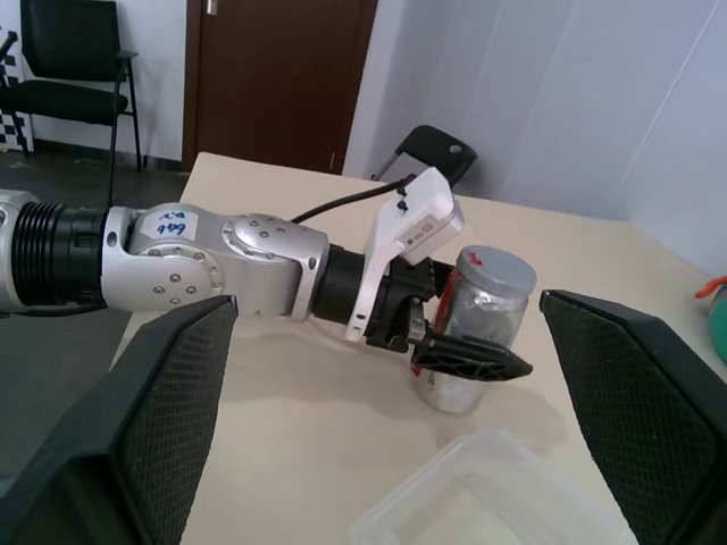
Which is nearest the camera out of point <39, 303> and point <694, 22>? point <39, 303>
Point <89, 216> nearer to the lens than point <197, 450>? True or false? False.
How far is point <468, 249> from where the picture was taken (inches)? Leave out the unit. 11.5
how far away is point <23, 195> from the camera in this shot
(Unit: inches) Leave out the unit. 9.4
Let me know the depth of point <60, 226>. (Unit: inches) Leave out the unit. 9.2
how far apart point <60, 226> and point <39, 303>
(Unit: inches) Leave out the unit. 1.7
